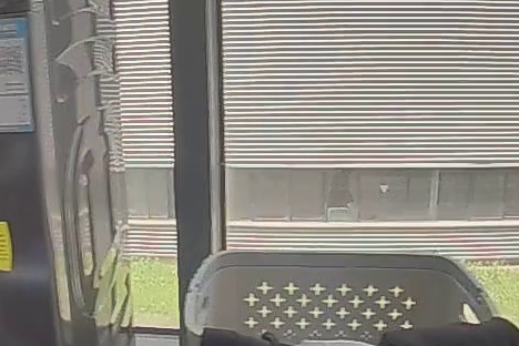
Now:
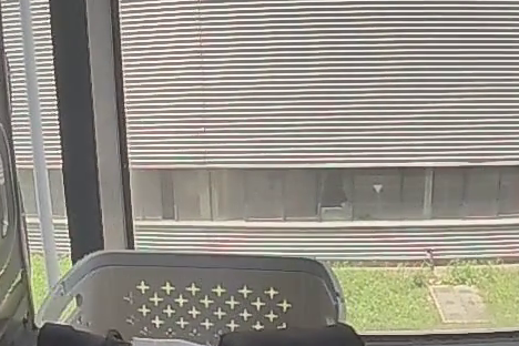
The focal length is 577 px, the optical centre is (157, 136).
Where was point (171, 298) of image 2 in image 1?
[294, 299]
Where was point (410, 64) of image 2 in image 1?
[510, 66]
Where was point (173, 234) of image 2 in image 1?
[270, 234]
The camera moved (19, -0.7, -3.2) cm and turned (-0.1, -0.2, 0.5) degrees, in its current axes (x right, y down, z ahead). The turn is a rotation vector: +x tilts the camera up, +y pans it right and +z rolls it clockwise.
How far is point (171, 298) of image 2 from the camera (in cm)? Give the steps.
In image 1: (294, 299)
Lens distortion: too large to triangulate
Depth: about 87.7 cm
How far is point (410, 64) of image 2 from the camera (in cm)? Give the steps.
In image 1: (510, 66)
Lens distortion: too large to triangulate
Depth: about 96.4 cm
